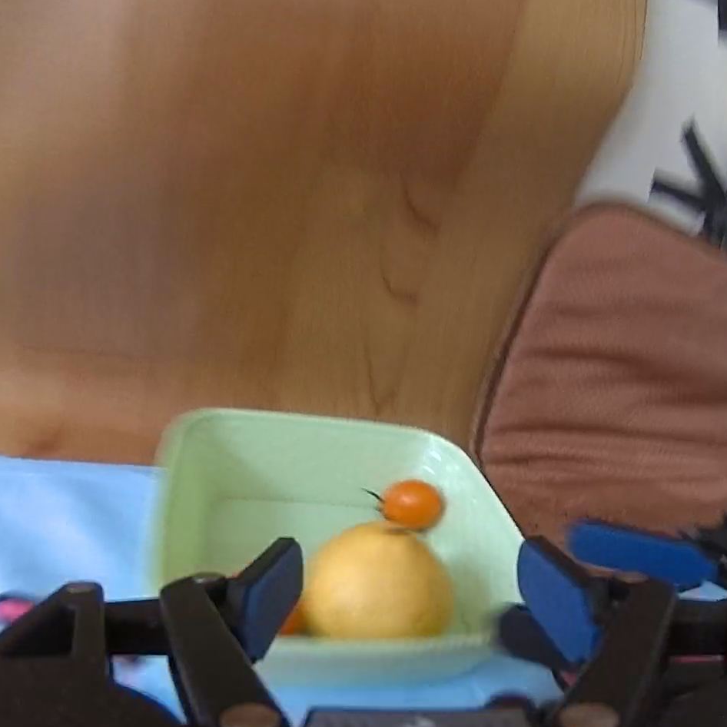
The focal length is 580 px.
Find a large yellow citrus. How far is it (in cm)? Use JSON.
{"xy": [372, 583], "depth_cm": 22.2}
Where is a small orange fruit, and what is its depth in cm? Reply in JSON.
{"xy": [410, 503], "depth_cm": 33.0}
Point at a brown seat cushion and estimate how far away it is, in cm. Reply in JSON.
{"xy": [645, 350], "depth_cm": 45.2}
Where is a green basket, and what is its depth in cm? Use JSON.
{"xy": [248, 479], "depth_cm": 32.8}
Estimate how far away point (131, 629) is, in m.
0.084
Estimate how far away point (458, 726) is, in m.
0.055
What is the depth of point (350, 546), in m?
0.233
